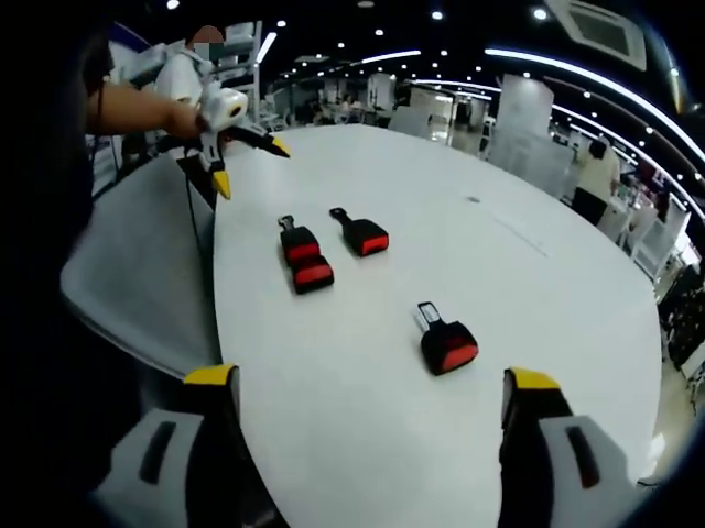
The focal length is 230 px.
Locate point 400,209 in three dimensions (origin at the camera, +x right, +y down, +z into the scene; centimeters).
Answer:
(8.4, -12.5, 46.9)

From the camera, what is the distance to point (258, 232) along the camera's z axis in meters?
0.388

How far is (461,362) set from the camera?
0.665 ft

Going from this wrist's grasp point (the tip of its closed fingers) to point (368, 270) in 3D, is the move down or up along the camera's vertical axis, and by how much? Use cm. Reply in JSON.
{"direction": "up", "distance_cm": 6.1}

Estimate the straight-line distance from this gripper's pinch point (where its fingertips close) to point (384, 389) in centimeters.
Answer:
9.1

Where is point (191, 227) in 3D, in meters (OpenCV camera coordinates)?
(-0.296, -0.075, 0.326)

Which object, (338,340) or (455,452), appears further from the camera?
(338,340)

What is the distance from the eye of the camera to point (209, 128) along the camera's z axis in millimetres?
261

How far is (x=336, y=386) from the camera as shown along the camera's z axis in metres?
0.199

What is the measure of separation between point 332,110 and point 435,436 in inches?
229.47

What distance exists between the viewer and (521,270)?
34.1cm

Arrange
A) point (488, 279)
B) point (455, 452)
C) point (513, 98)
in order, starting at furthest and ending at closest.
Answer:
1. point (513, 98)
2. point (488, 279)
3. point (455, 452)

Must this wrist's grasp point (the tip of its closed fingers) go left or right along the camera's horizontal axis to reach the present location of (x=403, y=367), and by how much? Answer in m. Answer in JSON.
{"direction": "right", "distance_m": 0.040}

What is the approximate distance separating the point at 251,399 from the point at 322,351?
0.089 metres

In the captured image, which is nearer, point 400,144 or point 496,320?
point 496,320

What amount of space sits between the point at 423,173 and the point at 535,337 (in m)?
0.605

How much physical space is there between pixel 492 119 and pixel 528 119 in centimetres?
80.2

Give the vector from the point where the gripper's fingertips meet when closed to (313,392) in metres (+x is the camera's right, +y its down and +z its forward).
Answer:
(-0.047, 0.052, 0.067)

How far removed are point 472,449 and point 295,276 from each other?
26.5cm

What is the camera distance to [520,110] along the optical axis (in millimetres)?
2832

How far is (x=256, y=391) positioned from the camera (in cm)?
18.6

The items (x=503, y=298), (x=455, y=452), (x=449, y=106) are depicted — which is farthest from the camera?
(x=449, y=106)

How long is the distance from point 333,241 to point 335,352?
0.195 m

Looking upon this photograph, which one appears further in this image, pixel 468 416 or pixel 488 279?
pixel 488 279

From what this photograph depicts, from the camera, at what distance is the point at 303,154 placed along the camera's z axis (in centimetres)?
81.8

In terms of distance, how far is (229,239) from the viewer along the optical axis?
0.370 metres

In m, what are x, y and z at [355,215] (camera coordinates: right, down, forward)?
(-0.009, -0.106, 0.443)
